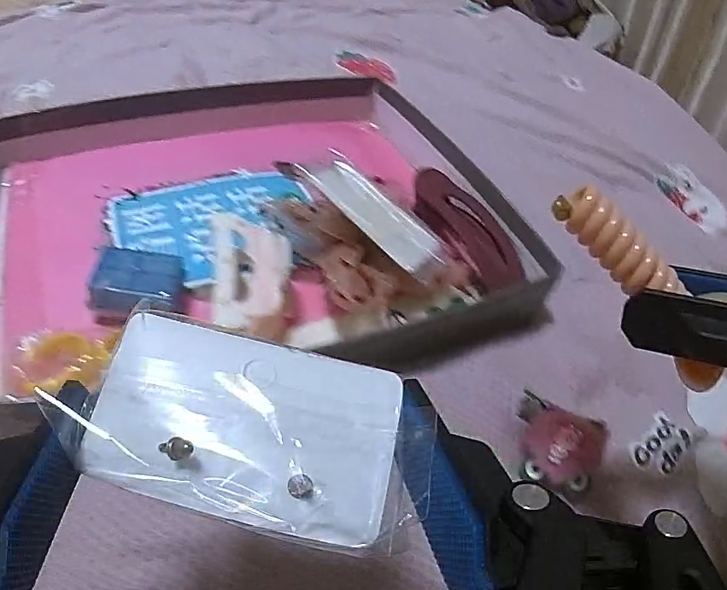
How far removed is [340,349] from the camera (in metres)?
0.22

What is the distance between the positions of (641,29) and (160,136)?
1744 mm

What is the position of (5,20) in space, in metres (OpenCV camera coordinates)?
(-0.383, -0.310, 0.426)

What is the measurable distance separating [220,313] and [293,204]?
76mm

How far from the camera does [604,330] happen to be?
306mm

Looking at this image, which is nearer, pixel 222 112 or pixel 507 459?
pixel 507 459

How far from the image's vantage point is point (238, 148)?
353 mm

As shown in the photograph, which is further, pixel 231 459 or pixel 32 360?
pixel 32 360

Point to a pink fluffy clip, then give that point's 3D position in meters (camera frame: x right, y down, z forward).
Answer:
[564,444], at (0.094, 0.067, 0.221)

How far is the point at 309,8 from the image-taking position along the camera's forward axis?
582mm

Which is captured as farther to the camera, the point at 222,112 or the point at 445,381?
the point at 222,112

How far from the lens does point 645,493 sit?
0.24m

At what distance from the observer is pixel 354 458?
103mm

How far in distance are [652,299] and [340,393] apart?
0.10m

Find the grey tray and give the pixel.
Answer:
(409, 345)

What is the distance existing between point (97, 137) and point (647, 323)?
341mm

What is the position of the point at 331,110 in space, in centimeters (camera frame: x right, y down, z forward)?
(-2.1, -14.5, 39.7)

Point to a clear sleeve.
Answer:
(238,440)

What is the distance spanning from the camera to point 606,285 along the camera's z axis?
0.34 metres

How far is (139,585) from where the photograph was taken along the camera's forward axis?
159 mm
